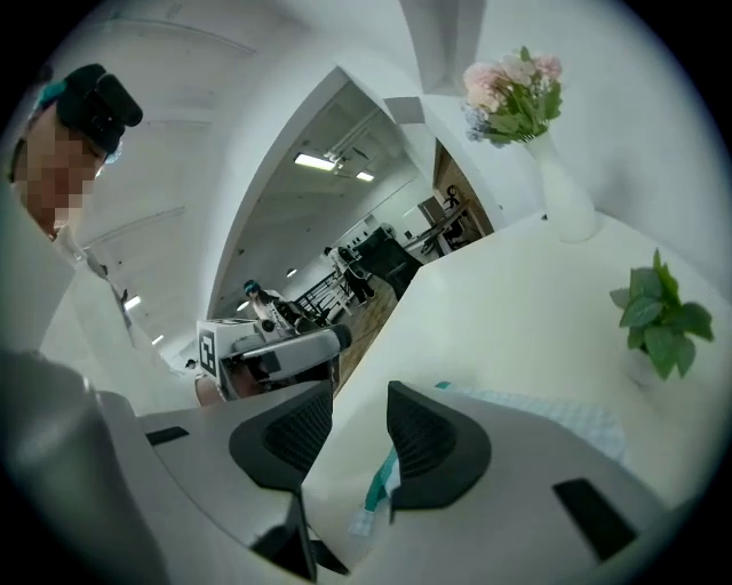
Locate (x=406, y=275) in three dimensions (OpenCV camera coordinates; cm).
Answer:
(35.2, -16.5, 133.3)

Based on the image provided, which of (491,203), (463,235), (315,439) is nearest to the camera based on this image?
(315,439)

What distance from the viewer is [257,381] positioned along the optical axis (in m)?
0.153

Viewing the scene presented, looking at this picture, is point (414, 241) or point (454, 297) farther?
point (414, 241)

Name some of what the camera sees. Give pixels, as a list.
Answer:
- zipper band [379,486]
- pouch [550,413]

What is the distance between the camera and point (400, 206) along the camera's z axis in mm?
3960

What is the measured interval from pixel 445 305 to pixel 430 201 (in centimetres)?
170.7

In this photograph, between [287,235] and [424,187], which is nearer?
[424,187]

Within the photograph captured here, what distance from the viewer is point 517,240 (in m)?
0.358

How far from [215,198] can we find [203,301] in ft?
7.899

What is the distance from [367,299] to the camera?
3.922m

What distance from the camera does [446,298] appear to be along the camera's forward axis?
385 millimetres

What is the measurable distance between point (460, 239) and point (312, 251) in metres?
3.691

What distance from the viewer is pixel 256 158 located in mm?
1146

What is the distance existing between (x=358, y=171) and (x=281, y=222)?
242.5 cm

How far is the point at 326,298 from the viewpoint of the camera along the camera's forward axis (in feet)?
12.918

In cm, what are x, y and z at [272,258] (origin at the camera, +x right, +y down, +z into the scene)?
(-233.1, -99.9, 418.5)

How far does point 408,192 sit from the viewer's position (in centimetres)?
377.1
